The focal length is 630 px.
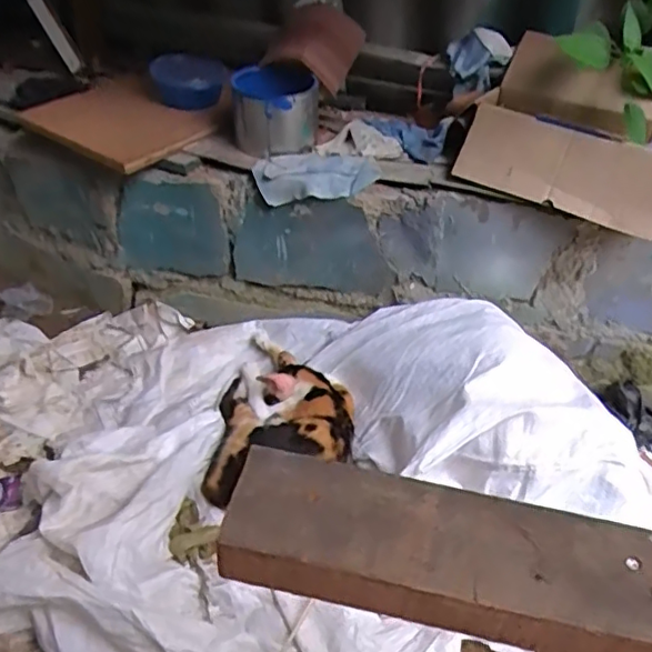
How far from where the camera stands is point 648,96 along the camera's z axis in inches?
39.50

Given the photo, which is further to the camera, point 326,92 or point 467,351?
point 326,92

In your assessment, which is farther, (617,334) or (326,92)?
(326,92)

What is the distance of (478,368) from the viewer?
956 mm

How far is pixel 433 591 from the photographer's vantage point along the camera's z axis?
0.898 ft

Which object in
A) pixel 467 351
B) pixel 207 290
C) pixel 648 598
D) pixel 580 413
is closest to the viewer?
pixel 648 598

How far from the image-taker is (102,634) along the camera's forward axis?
2.606ft

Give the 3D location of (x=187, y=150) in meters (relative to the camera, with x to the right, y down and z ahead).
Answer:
(-0.255, -0.323, 1.164)

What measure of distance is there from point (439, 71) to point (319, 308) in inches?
19.91

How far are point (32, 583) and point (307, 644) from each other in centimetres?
35.3

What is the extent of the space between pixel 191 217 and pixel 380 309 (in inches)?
14.98

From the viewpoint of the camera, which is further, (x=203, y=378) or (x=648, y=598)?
(x=203, y=378)

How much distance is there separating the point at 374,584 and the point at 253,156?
0.98 m

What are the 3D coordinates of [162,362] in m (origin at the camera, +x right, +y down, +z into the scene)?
(-0.315, 0.070, 1.228)

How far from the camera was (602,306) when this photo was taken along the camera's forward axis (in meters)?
1.09

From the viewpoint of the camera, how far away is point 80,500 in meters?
0.92

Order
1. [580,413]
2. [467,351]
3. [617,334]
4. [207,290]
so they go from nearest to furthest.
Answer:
[580,413] < [467,351] < [617,334] < [207,290]

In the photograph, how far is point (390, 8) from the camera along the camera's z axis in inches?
51.02

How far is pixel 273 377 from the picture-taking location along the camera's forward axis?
1.11m

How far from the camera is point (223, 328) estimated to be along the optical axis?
1257 millimetres

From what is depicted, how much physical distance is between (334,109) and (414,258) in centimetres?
40.3

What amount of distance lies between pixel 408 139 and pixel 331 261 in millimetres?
263

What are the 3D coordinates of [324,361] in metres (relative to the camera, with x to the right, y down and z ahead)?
(-0.002, 0.065, 1.163)
